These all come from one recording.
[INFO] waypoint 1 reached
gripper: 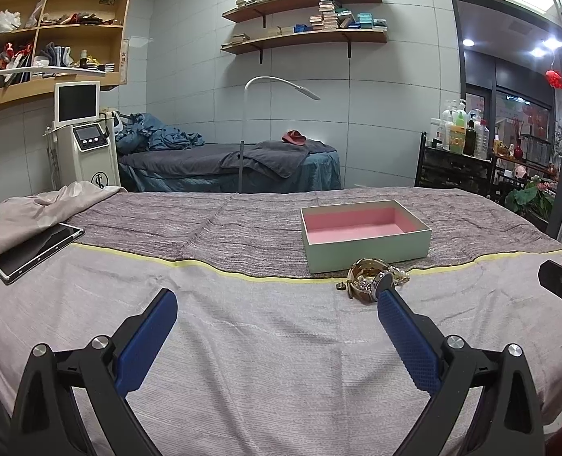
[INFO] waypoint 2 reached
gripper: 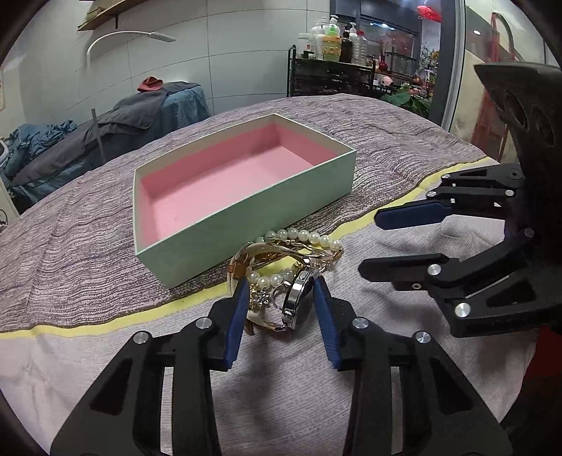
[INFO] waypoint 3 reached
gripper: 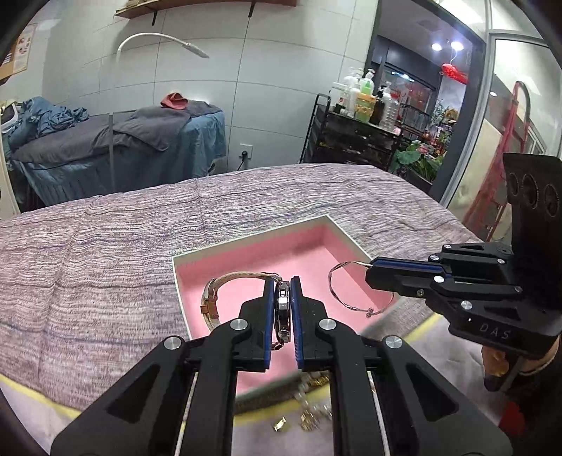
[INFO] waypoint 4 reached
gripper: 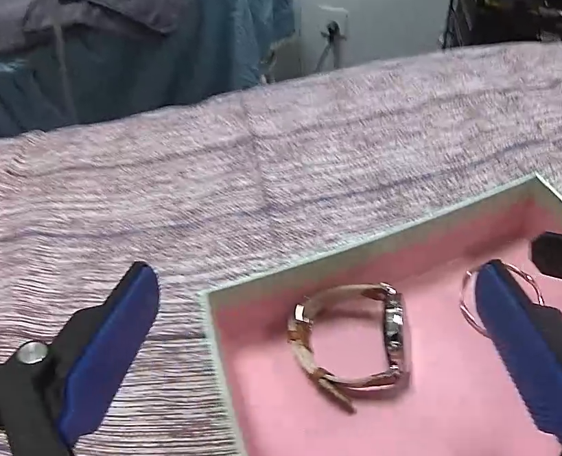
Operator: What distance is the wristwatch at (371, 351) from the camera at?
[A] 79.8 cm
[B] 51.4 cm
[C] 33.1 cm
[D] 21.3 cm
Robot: D
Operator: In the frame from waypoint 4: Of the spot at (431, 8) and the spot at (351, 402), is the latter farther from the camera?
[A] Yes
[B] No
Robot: B
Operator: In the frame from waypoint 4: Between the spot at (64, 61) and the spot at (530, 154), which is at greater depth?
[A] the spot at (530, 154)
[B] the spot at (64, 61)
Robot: B
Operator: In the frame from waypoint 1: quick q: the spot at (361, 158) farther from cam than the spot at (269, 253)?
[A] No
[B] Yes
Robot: B
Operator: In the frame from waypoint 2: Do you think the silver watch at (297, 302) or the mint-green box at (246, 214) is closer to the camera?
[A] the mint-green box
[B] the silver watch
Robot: B
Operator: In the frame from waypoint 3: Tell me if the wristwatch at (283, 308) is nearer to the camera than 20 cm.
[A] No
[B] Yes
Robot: B
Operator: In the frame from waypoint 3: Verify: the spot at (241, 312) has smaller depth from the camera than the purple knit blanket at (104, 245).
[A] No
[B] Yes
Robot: B
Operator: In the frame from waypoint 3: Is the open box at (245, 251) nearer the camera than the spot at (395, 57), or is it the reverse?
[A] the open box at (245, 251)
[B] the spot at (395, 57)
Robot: A
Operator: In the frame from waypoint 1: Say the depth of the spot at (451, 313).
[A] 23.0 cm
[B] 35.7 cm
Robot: A
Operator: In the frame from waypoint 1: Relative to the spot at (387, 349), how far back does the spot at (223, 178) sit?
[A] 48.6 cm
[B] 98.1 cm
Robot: B
